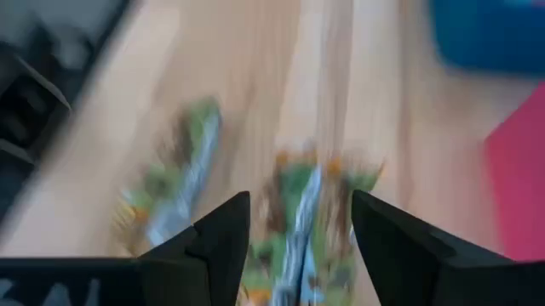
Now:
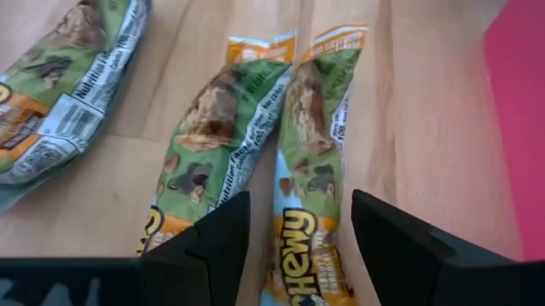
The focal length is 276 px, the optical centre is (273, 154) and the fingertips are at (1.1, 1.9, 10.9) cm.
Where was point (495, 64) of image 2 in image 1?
[496, 169]
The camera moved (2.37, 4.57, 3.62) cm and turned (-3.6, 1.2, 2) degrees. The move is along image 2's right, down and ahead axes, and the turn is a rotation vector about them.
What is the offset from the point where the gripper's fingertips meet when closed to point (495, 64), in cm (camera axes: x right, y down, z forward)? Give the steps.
Same point in image 1: (496, 169)
Lens distortion: small
Without the rotation = (496, 169) rotated by (3.6, -1.2, -2) degrees = (487, 144)
Disparity in y = 144 - 64 = 80 px
Pixels from centre = 144 - 154 = -10 px
Depth = (focal length · move down - pixels from centre · move ahead) / disparity = (276 · 4.57 - (-10) · 3.62) / 80 = (1261.32 - (-36.2)) / 80 = 1297.52 / 80 = 16.2 cm
Right of the camera ≈ 13.2 cm
Down from the camera ≈ -5.4 cm
Offset = (right, down, depth) - fingertips = (13.2, -5.4, 16.2) - (1.1, 1.9, 10.9) = (12.1, -7.3, 5.3) cm
Is that point where the fingertips would close? no
